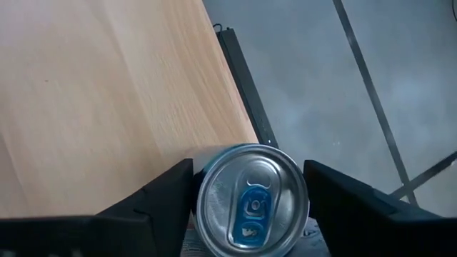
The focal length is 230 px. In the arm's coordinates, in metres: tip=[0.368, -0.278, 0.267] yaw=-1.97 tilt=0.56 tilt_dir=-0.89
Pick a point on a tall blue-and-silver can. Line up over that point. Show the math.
Tall blue-and-silver can: pixel (251, 200)
Spot straight below the gripper: (255, 167)
Error right in the picture ≈ -0.006 m
Error up in the picture ≈ -0.012 m
Picture right, in the arm's axes = (cos(yaw), sin(yaw)) = (cos(-1.97), sin(-1.97)) = (-0.389, -0.921)
Picture up, in the arm's axes = (-sin(yaw), cos(yaw)) = (0.921, -0.389)
Move = error right × picture right + error up × picture up = -0.006 × (-0.389, -0.921) + (-0.012) × (0.921, -0.389) = (-0.009, 0.010) m
Goal = tip + move = (0.368, -0.278) + (-0.009, 0.010) = (0.359, -0.268) m
Length of the move = √((-0.009)² + 0.010²) = 0.013 m
Lined up before moving (within 0.02 m)? 0.013 < 0.02, so yes
